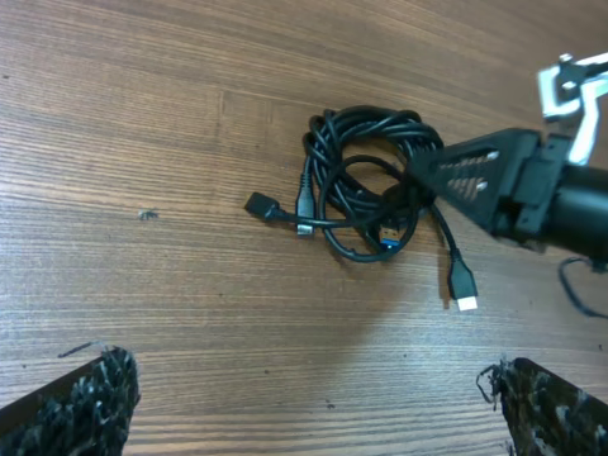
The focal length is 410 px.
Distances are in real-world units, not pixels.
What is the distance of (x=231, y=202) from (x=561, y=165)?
0.21 m

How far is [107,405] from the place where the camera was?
0.09 meters

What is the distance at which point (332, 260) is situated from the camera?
309mm

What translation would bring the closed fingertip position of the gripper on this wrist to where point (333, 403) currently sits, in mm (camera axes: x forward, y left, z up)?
(192, -17, -89)

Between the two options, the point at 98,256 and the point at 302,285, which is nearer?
the point at 98,256

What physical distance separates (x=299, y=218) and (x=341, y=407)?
137 mm

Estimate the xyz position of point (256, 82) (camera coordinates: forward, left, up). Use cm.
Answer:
(31.6, 3.6, 11.1)

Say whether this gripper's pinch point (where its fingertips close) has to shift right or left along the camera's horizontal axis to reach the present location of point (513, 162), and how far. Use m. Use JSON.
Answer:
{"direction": "right", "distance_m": 0.125}

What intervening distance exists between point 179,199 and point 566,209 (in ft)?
0.80

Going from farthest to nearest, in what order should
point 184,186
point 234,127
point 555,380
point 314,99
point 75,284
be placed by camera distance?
point 314,99, point 234,127, point 184,186, point 75,284, point 555,380

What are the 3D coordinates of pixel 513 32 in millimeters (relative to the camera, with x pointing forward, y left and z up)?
(450, -238, 222)

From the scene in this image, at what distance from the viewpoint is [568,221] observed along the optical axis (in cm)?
23.9

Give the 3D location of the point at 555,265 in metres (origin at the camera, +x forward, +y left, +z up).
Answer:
(0.399, -0.254, -0.038)

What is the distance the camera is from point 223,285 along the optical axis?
276 mm

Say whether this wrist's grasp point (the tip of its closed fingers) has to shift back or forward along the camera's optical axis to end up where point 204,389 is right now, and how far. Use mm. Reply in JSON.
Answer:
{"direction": "forward", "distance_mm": 163}

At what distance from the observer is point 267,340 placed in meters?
0.28

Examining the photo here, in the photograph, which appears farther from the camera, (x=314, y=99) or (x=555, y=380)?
(x=314, y=99)

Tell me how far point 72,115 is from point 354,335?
0.782 feet

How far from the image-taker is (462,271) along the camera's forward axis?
346 mm

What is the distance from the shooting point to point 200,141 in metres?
0.29

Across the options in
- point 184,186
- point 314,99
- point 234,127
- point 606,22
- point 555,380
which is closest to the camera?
point 555,380

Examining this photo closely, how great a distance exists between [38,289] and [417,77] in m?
0.34

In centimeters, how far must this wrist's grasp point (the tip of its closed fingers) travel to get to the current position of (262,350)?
19.0

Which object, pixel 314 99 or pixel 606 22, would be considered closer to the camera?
pixel 314 99

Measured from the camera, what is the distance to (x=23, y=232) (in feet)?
0.79

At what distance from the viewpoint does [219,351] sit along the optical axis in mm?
267

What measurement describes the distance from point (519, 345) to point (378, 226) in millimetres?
180
